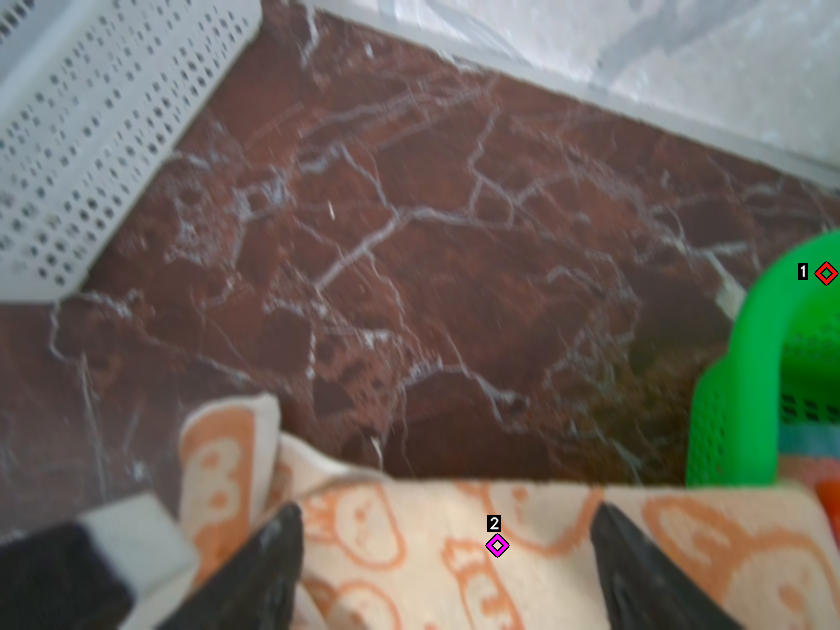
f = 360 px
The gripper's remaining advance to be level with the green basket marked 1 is 64 millimetres.
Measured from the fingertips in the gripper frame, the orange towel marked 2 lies 24 millimetres right, 57 millimetres down and 30 millimetres forward.
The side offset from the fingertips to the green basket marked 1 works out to 147 millimetres right.
